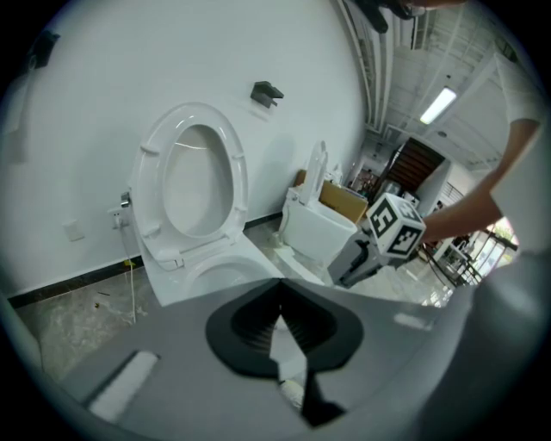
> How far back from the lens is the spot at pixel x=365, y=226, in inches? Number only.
8.8
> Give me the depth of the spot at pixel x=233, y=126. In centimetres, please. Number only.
62.2
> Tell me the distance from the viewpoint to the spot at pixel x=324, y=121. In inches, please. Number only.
51.0
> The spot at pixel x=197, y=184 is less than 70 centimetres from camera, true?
yes
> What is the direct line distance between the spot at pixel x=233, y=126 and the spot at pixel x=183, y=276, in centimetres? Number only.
75.5
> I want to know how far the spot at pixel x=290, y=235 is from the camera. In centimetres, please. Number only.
118.7
